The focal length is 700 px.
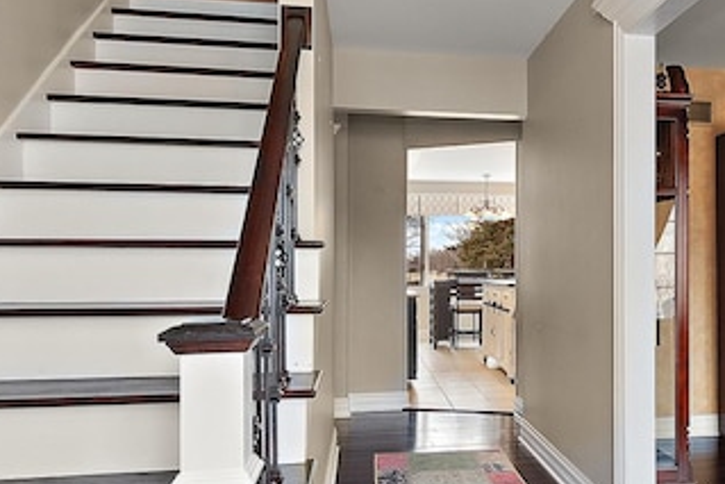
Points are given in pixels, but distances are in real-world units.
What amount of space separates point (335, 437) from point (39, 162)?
2451 millimetres

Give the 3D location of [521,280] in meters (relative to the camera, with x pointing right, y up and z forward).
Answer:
(1.15, -0.27, 4.89)

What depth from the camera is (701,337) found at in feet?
15.1

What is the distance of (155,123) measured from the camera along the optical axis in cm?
312

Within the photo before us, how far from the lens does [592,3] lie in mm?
3263

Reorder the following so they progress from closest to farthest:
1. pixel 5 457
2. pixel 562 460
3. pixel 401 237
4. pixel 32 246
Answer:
1. pixel 5 457
2. pixel 32 246
3. pixel 562 460
4. pixel 401 237

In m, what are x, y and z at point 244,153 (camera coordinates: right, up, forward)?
(-0.43, 0.33, 2.85)

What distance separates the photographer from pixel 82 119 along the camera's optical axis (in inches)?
122

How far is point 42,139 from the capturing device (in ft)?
9.27

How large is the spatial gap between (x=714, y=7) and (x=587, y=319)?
1.82 meters

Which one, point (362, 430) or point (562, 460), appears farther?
point (362, 430)

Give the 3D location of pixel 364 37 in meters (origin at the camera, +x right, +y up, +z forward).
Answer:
(0.05, 1.22, 4.38)

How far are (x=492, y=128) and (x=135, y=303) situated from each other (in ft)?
13.0

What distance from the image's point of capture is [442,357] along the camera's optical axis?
30.1 ft

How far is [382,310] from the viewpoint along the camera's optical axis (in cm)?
580

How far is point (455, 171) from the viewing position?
11341mm

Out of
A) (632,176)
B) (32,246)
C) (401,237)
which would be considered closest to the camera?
(32,246)

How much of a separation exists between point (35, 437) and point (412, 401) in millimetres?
4561

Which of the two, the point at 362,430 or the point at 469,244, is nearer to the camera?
the point at 362,430

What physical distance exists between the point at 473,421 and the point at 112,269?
11.4 feet

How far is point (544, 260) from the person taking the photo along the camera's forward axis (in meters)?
4.21

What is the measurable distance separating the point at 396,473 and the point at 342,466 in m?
0.39

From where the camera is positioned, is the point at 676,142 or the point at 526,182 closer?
the point at 676,142
